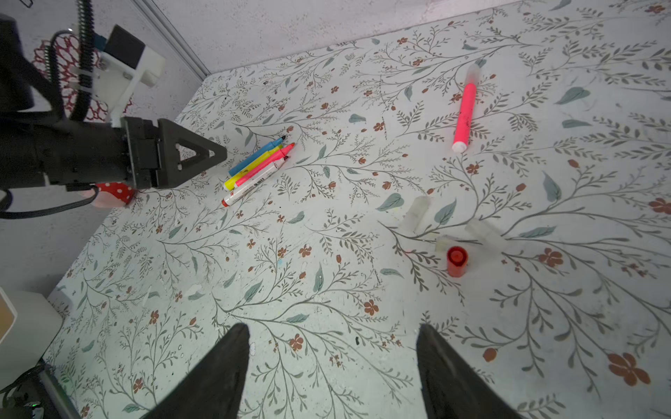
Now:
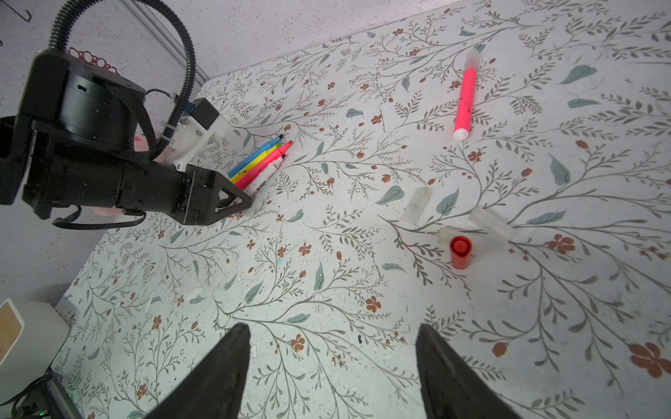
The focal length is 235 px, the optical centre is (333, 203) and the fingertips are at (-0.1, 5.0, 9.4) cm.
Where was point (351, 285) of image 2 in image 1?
[350, 288]
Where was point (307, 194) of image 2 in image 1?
[308, 196]
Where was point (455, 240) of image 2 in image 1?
[452, 250]
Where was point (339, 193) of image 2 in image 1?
[340, 197]
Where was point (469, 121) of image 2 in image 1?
[468, 134]
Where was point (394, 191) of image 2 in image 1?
[394, 199]
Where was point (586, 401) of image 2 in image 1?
[567, 404]
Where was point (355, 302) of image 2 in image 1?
[354, 305]
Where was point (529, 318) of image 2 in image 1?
[519, 327]
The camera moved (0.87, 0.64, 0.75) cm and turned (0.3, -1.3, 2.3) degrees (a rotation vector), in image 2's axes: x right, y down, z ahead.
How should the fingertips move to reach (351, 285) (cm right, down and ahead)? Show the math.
In image 1: (350, 288)
Lens distortion: small
Without the rotation = (350, 288) rotated by (-0.3, 1.3, -2.3) degrees = (359, 289)
Parallax in x = 359 - 351 = 8 px, too small to triangulate
Depth by eye ~ 24.7 cm
Right of the camera ~ 1.9 cm
Down from the camera ~ 8.0 cm
Offset = (right, down, depth) - fingertips = (1.9, 8.0, 24.7) - (-0.1, 5.0, 9.4) = (2.0, 3.0, 15.3) cm
Between the fingers? no
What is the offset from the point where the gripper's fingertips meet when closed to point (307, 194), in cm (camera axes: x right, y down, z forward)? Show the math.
In image 1: (308, 196)
Lens distortion: small
Without the rotation = (308, 196) rotated by (-0.3, 1.3, -2.3) degrees = (313, 198)
Parallax in x = 313 - 307 = 6 px, too small to triangulate
Depth by eye ~ 33.3 cm
Right of the camera = (x - centre x) * depth / focal length = (307 - 333) * 33.3 / 235 = -3.7 cm
Down from the camera = (y - centre y) * depth / focal length = (194 - 203) * 33.3 / 235 = -1.3 cm
Offset = (right, down, depth) - fingertips = (-3.7, -1.3, 33.3) - (-0.1, 5.0, 9.4) = (-3.6, -6.3, 23.9) cm
Between the fingers? no
